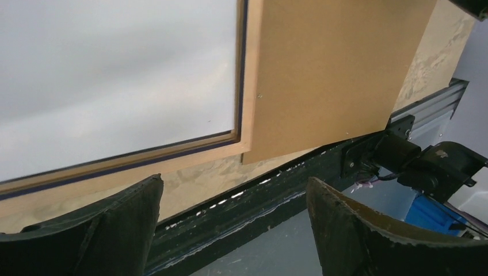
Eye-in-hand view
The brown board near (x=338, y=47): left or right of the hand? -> right
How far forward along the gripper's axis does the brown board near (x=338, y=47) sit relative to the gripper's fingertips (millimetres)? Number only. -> 203
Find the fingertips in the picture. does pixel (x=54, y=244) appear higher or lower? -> lower
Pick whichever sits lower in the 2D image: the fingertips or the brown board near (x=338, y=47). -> the fingertips
